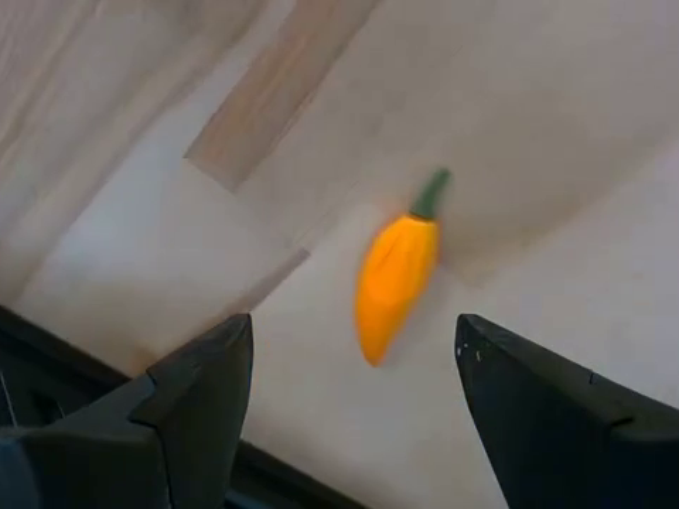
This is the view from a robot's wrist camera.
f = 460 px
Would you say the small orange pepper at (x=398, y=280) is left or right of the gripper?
Right.
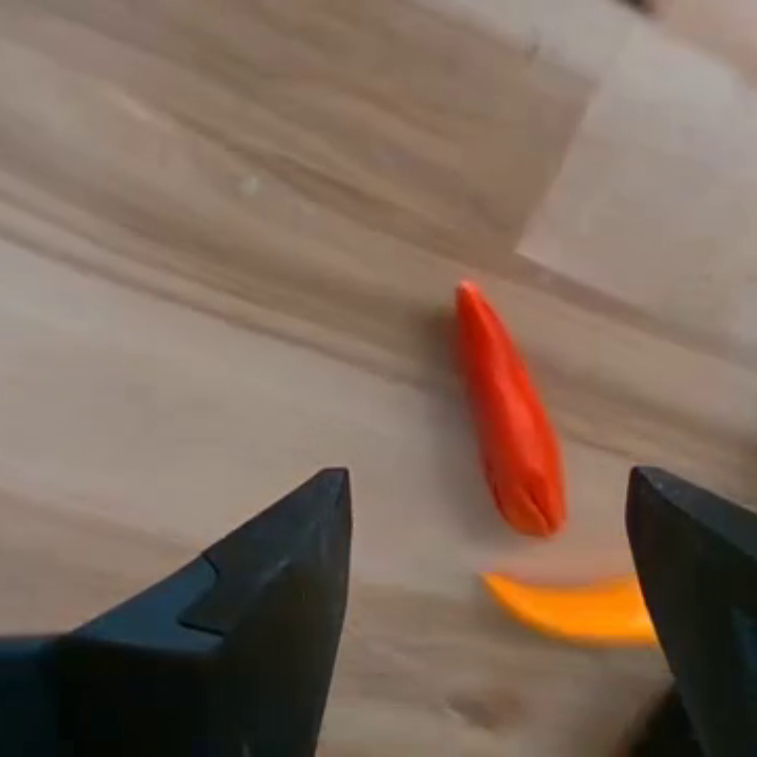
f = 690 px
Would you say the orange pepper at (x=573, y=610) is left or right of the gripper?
Right.
